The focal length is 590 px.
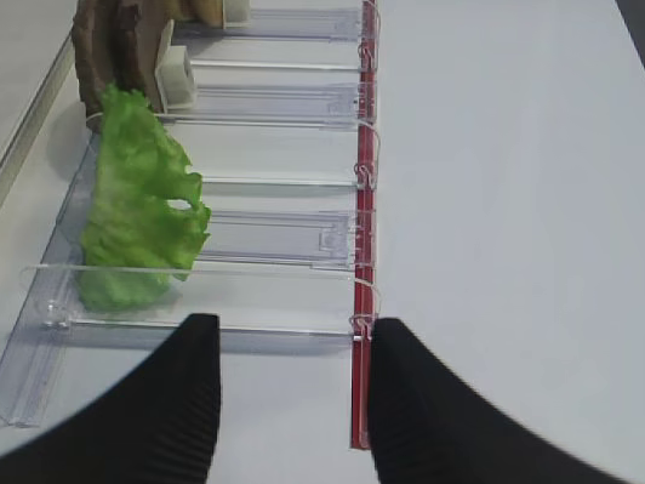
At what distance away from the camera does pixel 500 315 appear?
0.325 metres

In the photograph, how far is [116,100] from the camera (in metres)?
0.288

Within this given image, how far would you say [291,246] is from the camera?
13.79 inches

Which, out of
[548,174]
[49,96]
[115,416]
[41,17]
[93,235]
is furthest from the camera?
[41,17]

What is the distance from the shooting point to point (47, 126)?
0.411 m

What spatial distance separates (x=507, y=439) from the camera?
76 millimetres

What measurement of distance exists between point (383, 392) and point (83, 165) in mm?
338

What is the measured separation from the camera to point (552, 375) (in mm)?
305

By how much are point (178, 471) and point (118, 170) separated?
0.749ft

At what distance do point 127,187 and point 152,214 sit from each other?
18mm

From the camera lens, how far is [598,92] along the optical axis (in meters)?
0.431

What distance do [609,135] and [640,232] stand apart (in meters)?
0.081

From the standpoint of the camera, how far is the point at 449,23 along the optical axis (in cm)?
48.1

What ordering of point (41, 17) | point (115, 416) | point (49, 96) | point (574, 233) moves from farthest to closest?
point (41, 17), point (49, 96), point (574, 233), point (115, 416)

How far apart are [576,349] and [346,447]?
0.427 ft

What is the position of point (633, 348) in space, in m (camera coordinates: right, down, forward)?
(0.159, 0.055, 0.314)

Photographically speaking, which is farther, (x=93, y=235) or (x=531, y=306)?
(x=531, y=306)

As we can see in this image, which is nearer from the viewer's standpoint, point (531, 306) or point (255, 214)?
point (531, 306)

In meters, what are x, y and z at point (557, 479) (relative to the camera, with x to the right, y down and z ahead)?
(0.025, 0.025, 0.066)

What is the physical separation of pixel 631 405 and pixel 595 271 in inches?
3.05

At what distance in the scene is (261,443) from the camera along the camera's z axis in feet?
0.930

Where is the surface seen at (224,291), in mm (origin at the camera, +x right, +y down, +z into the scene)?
(-55, 28, 333)

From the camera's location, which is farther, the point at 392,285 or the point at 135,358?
the point at 392,285
